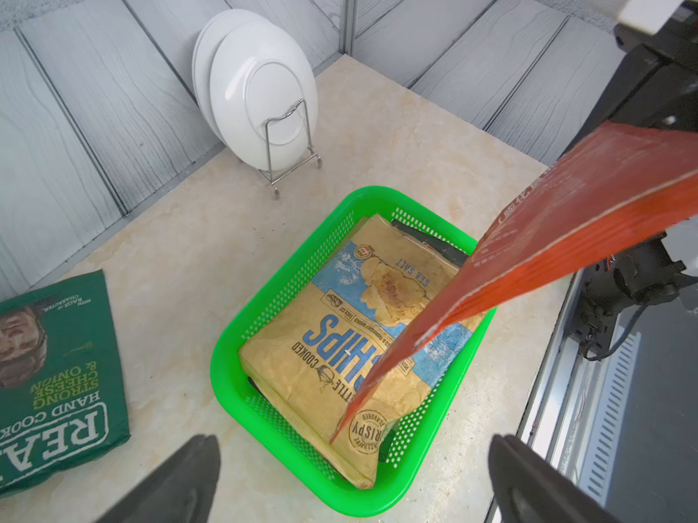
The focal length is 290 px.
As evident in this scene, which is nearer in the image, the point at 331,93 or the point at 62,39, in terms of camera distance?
the point at 62,39

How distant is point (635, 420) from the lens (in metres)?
0.44

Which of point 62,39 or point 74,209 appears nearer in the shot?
point 62,39

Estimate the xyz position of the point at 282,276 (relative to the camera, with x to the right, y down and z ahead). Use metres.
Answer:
(-0.089, 0.020, 0.386)

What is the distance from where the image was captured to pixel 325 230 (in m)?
0.43

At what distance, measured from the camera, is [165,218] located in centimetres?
50.9

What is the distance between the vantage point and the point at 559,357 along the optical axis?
47.8 cm

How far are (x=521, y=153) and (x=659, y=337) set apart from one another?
41.6 cm

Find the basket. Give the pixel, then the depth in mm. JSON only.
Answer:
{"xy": [234, 343], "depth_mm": 350}

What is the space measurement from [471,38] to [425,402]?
716mm

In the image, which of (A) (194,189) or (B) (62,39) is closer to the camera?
(B) (62,39)

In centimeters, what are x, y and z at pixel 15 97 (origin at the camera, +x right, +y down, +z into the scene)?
(-39.0, -17.9, 34.3)

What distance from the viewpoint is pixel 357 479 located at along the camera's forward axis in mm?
304

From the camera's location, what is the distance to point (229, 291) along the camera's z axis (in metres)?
0.46

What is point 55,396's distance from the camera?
0.36 meters

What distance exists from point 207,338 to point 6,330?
27.4cm

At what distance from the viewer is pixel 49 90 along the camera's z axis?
36.6 cm

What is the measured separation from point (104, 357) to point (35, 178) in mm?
245
